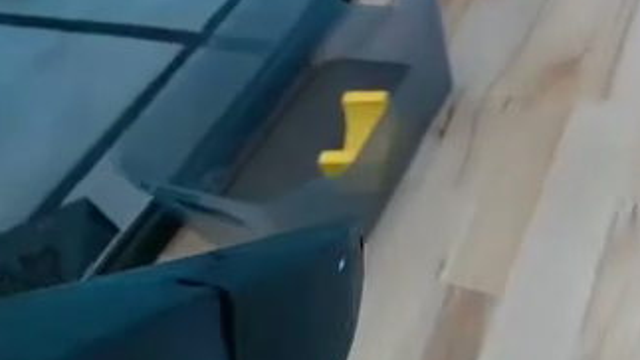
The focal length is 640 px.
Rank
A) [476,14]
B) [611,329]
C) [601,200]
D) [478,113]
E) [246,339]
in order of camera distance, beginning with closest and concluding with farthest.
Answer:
[246,339] → [611,329] → [601,200] → [478,113] → [476,14]

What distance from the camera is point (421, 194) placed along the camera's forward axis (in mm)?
399

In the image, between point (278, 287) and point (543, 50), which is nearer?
point (278, 287)

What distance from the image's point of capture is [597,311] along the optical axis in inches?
12.08

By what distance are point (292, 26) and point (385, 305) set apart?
0.23m

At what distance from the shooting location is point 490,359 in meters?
0.32

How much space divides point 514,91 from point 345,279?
0.35 metres

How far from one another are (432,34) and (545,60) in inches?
3.53

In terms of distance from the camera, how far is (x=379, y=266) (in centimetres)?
37.7

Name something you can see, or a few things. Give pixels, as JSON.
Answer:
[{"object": "yellow block", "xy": [353, 125]}]

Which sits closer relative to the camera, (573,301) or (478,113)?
(573,301)

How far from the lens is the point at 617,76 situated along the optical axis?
39.7cm

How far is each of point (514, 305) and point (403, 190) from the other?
0.11 m

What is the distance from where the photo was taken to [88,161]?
2125 mm

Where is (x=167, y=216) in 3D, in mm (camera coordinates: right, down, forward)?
(-97, 23, 453)

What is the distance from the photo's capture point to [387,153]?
38.8 centimetres

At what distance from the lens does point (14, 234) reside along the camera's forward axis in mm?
1011

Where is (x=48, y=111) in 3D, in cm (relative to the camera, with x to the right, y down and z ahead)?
(-90.6, -24.1, 239.9)
